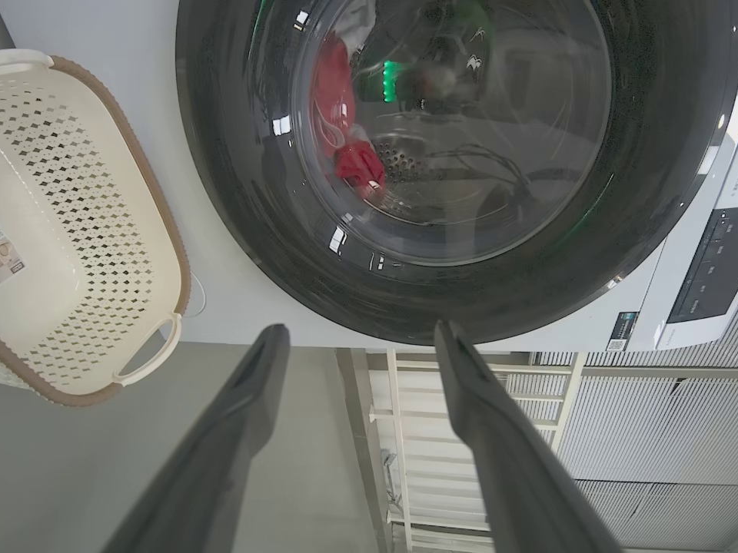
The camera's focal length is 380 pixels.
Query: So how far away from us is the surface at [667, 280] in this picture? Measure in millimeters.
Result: 409 mm
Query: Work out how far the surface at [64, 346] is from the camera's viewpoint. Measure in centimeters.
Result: 44.7 cm
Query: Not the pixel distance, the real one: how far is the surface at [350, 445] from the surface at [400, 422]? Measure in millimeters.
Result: 290 mm
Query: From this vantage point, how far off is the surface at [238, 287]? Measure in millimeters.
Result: 501 mm
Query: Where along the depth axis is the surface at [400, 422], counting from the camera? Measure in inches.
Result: 77.9 in
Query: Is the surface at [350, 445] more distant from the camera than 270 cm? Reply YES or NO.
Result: NO
